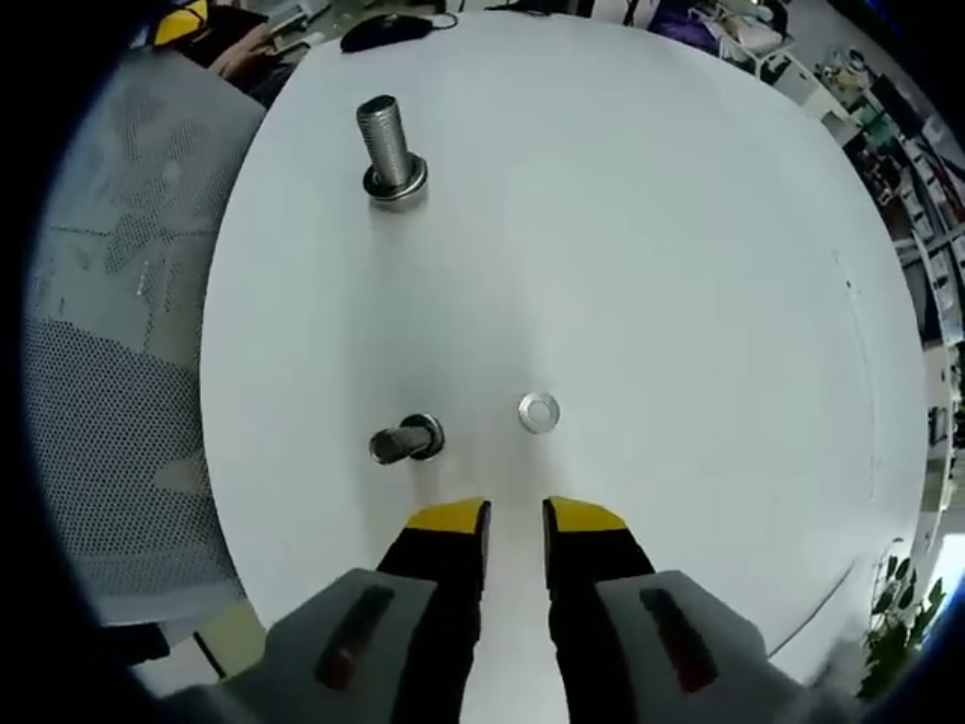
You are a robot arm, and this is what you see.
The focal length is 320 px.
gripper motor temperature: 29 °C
### Tell me the distance from the viewpoint to the washer near <539, 412>. (Unit: millimetres) Just the number.
145

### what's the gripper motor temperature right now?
the gripper motor is at 29 °c.

### Width of the washer near <539, 412> greater than 40 mm?
No

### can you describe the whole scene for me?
a gripper with yellow-tipped fingers is held over a white table with two metal bolts standing on it and a small round metal piece nearby. a gray mesh chair is on the left and a black mouse sits at the far edge. the background is a cluttered room with shelves on the right and some green leaves in the lower right.

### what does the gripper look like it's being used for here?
picking up or sorting small metal hardware

### Which is nearer in depth, the white table near <679, 227> or the taller threaded stud near <389, 148>?
taller threaded stud

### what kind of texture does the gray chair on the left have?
mesh with lots of tiny holes

